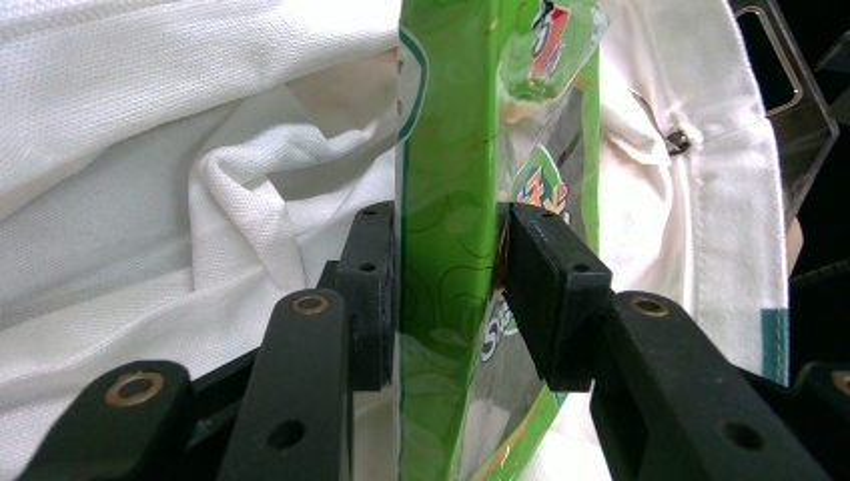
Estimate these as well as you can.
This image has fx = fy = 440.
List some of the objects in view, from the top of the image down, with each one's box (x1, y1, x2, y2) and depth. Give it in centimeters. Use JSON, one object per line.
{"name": "white cloth bag", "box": [0, 0, 399, 479], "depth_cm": 12.0}
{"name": "white cloth bag", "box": [523, 0, 788, 479], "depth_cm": 17.0}

